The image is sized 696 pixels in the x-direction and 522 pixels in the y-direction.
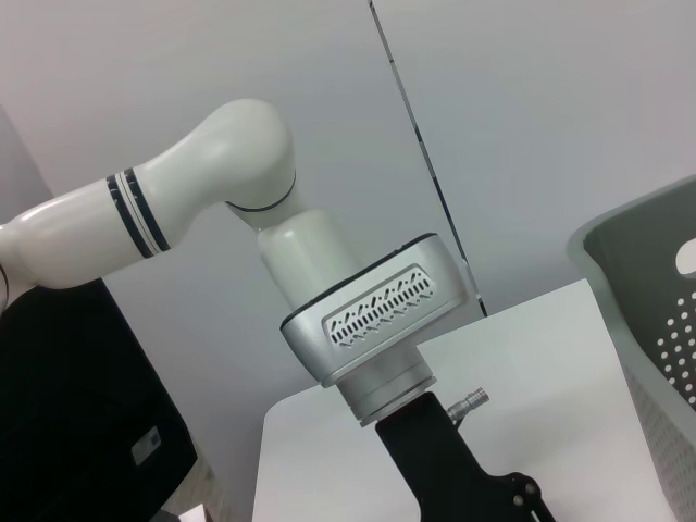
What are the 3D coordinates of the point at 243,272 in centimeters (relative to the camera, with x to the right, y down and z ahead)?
(-13.0, 0.9, 76.9)

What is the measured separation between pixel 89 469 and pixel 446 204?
0.542 metres

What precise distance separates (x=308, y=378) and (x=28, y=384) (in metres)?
0.320

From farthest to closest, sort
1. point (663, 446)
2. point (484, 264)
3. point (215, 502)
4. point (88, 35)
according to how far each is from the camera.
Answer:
point (215, 502) > point (484, 264) > point (88, 35) > point (663, 446)

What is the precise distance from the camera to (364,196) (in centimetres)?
75.4

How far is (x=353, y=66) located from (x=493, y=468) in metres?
0.425

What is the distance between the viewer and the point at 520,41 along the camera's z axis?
0.702 meters

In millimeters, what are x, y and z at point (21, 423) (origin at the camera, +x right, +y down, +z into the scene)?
(-375, 178, 748)

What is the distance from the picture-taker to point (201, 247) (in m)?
0.756

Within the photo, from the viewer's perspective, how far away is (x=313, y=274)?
0.434 metres

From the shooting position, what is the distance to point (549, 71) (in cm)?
71.5

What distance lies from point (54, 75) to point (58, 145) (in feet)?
0.237

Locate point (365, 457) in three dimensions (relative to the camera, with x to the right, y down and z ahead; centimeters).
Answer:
(1.1, 18.1, 62.3)

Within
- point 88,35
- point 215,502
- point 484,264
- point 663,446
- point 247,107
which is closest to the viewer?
point 663,446

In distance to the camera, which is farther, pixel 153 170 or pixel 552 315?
pixel 552 315

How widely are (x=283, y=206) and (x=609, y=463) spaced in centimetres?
30.6

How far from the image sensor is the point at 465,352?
2.380ft

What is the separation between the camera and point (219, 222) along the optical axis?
0.748 meters

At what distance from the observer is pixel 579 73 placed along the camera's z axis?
2.353ft

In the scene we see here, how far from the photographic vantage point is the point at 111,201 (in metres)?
0.424

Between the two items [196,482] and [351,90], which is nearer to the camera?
[351,90]

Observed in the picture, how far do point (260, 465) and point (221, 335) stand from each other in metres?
0.175
